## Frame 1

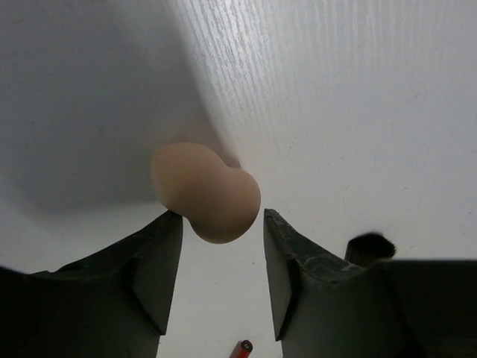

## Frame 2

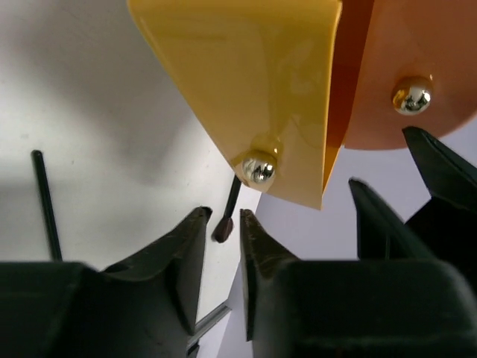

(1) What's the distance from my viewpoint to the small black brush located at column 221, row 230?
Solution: 0.53 m.
